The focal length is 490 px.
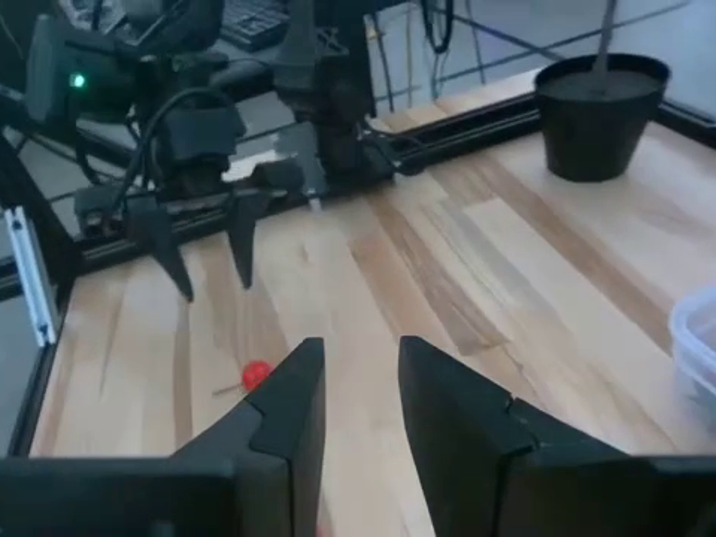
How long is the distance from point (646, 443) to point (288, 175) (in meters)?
0.32

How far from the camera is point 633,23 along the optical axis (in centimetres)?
326.9

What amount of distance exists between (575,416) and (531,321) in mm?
89

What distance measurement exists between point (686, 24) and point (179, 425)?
378.0 cm

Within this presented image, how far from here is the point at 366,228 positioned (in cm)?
54.4

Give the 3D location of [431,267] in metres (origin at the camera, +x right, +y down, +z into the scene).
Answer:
(0.070, -0.001, 0.478)

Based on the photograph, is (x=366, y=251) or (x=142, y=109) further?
(x=366, y=251)

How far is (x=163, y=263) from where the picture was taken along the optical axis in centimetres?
37.3

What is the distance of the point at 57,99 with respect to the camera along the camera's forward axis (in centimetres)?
32.8

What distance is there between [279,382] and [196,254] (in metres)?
0.52

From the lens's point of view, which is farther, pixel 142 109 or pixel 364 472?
pixel 142 109

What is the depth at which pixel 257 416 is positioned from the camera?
0.07 metres

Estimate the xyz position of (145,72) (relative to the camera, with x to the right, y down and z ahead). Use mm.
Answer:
(-167, -154, 366)

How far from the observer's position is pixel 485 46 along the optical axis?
11.278ft

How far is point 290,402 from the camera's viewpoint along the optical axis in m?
0.07

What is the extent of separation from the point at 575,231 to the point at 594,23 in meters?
3.62

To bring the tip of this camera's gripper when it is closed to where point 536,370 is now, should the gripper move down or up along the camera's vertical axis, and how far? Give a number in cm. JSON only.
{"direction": "down", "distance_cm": 5.7}

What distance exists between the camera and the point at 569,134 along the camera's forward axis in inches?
20.02

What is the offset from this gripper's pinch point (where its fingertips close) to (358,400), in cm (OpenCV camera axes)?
(-0.1, 8.3, 26.5)

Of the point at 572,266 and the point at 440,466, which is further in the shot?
the point at 572,266

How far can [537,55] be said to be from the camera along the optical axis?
3138mm

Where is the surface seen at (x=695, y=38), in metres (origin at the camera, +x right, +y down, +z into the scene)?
(1.909, -1.309, 2.908)

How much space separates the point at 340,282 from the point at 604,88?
12.51 inches

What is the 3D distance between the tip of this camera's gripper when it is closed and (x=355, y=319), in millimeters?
331

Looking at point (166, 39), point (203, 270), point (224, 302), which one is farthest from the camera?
point (203, 270)

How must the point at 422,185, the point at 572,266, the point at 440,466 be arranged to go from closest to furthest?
the point at 440,466, the point at 572,266, the point at 422,185

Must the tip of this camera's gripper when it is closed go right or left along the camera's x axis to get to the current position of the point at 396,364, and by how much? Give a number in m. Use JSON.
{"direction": "right", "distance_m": 0.029}
